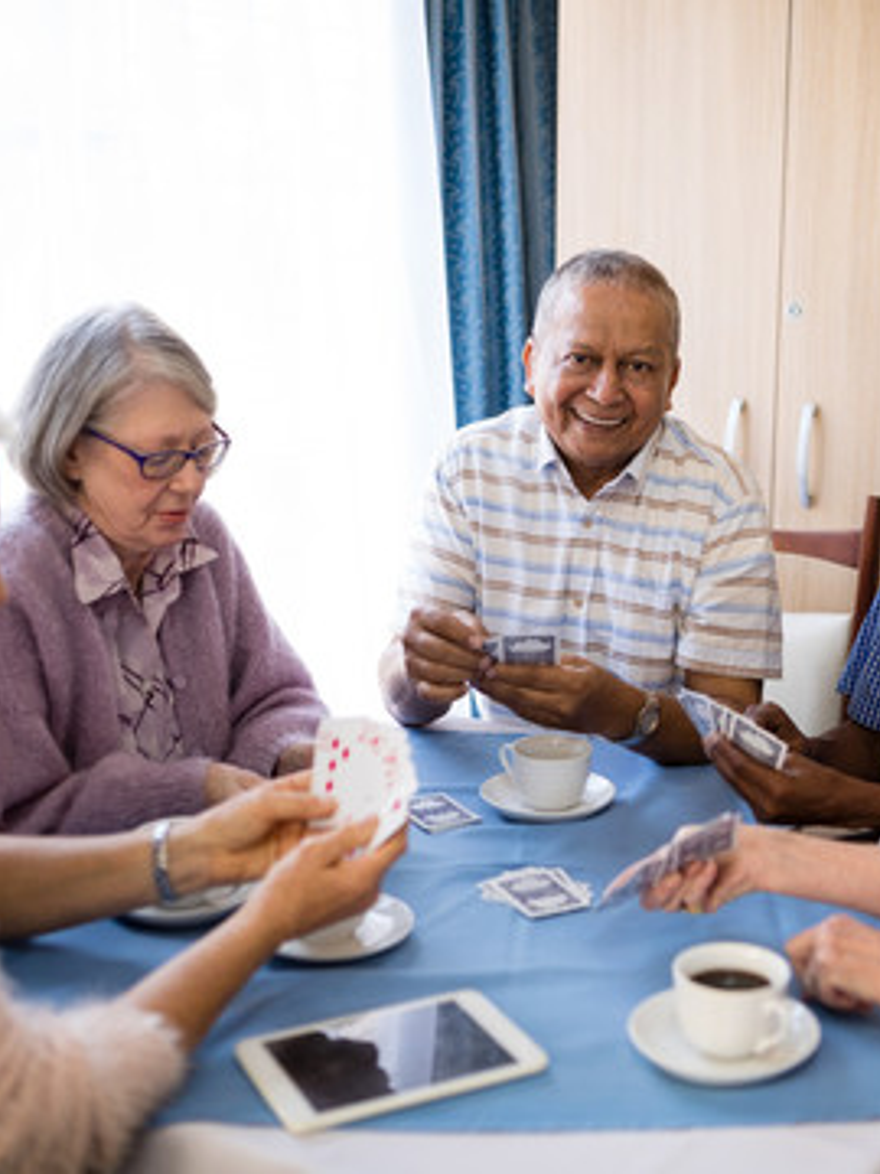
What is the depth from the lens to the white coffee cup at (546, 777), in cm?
180.3
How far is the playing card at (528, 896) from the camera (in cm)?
157.2
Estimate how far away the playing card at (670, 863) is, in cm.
147.0
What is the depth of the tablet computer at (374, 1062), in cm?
121.4
